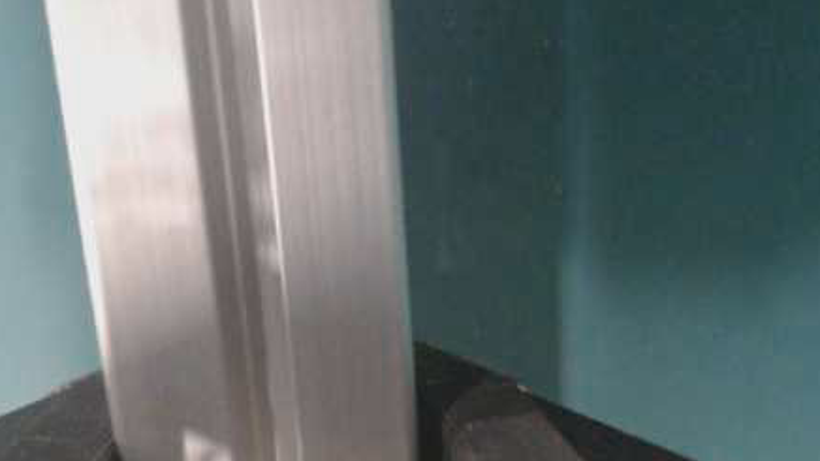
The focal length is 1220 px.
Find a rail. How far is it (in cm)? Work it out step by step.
Location: (236, 181)
Opposite edges: (91, 293), (404, 269)
Span in pixels = √((404 - 91)² + (293 - 269)²) = 314 px
Actual span ≈ 3.0 cm
Depth = focal length · actual span / span in pixels = 1220 · 3.0 / 314 = 11.7 cm
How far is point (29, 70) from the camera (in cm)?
17.7
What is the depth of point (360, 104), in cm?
11.1
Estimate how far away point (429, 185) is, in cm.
17.5
